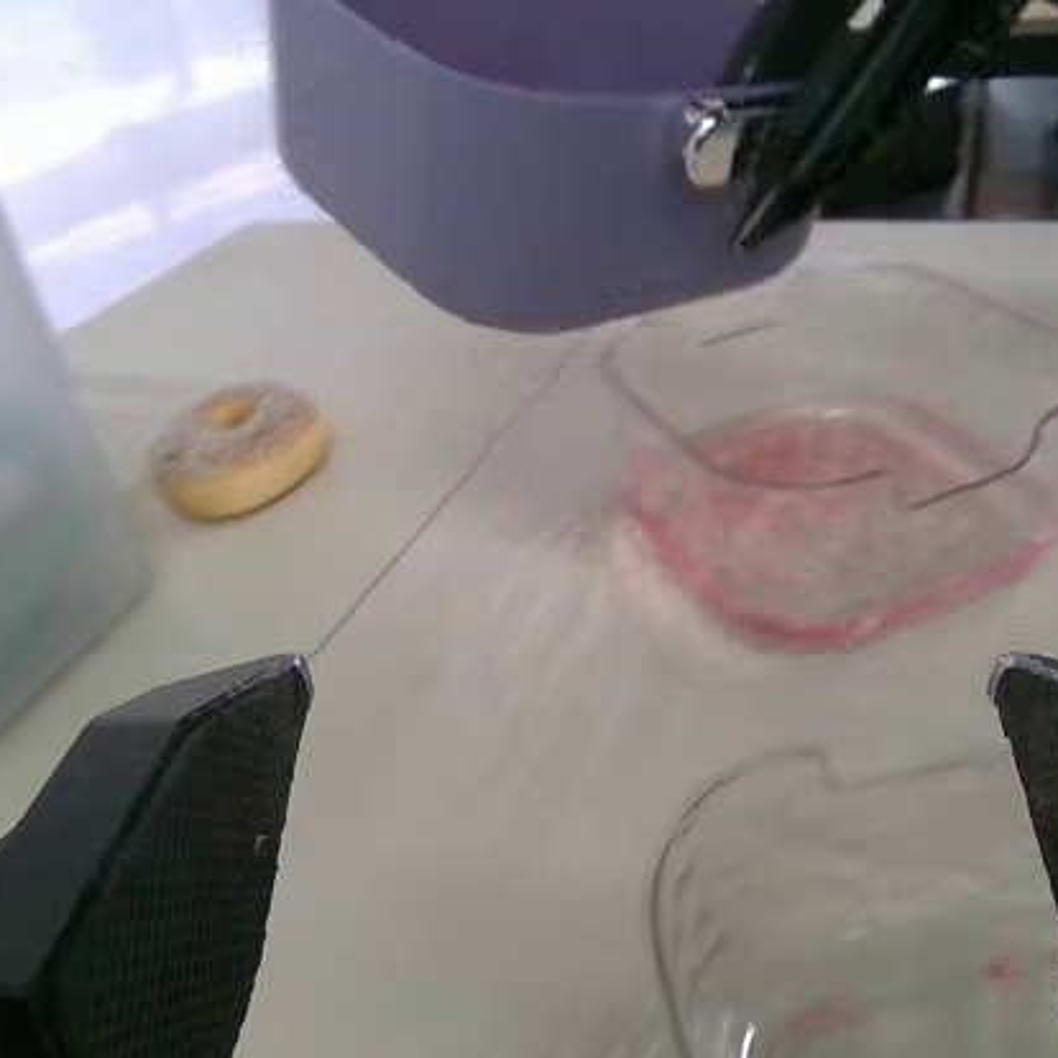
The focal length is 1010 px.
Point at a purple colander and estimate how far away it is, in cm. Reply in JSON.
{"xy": [512, 180], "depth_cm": 23.7}
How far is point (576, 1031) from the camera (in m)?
0.250
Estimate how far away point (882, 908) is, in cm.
26.1
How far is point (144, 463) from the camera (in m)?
0.518
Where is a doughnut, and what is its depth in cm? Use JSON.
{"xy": [241, 448], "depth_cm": 46.1}
